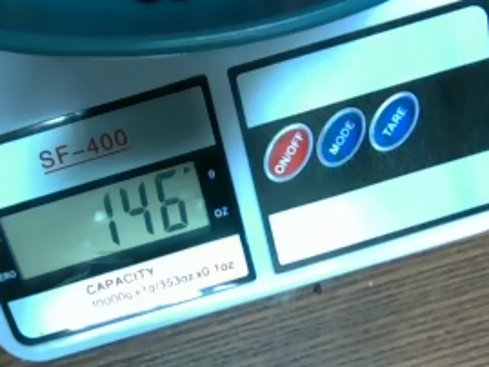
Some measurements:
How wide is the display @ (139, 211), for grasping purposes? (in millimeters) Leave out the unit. 18
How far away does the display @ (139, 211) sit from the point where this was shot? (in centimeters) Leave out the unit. 15.5
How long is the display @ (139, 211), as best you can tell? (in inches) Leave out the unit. 2.1
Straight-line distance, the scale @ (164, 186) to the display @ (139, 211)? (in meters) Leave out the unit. 0.009
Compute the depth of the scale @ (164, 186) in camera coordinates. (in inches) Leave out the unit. 6.0
